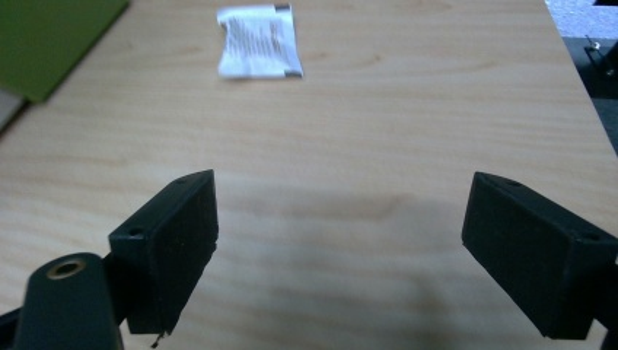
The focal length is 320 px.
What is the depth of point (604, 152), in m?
0.142
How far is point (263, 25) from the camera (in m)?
0.204
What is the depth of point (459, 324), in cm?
10.8
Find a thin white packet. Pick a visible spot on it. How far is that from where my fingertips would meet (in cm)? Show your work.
Where the fingertips would meet: pixel (333, 193), depth: about 11.2 cm
Thin white packet: pixel (260, 56), depth: about 19.2 cm
Ahead = object depth - fingertip depth = 19.2 - 11.2 = 8.0 cm
Right of the fingertips: about -3.8 cm
Down from the fingertips: about -7.9 cm
Distance = sqrt(ahead^2 + right^2 + down^2) = sqrt(8.0^2 + (-3.8)^2 + (-7.9)^2) = 11.9 cm
